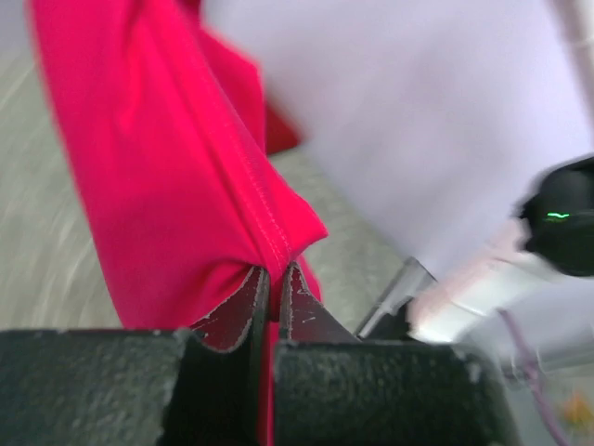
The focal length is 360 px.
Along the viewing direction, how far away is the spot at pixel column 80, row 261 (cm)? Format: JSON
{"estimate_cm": 46.0}
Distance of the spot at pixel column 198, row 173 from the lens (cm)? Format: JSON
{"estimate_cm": 14.4}
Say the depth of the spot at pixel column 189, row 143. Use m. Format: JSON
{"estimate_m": 0.145}
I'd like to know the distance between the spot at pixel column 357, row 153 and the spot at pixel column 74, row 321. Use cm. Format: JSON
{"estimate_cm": 58.8}
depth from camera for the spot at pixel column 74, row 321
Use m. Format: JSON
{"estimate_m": 0.420}
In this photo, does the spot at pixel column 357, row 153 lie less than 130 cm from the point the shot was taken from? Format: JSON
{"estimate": true}
